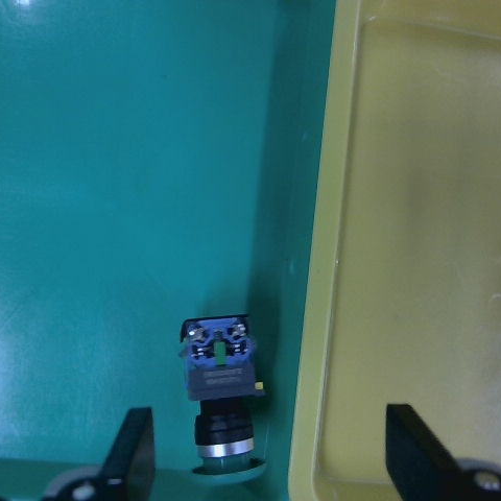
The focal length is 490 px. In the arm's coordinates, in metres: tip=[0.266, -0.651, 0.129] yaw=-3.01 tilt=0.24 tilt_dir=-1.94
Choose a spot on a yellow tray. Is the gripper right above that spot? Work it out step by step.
Yellow tray: at (434, 302)
Going straight down, the gripper lands at: (233, 377)
Error right in the image ≈ 0.128 m
Error up in the image ≈ 0.038 m
Image right, in the arm's axes = (cos(yaw), sin(yaw)) = (cos(-3.01), sin(-3.01)) = (-0.991, -0.131)
Image up, in the arm's axes = (-sin(yaw), cos(yaw)) = (0.131, -0.991)
Move = error right * image right + error up * image up = 0.128 * (-0.991, -0.131) + 0.038 * (0.131, -0.991) = (-0.122, -0.054) m
Goal = tip + move = (0.266, -0.651) + (-0.122, -0.054) = (0.144, -0.705) m
Distance to move = sqrt((-0.122)^2 + (-0.054)^2) = 0.133 m
Lined up (within 0.02 m)? 0.133 >= 0.02, so no
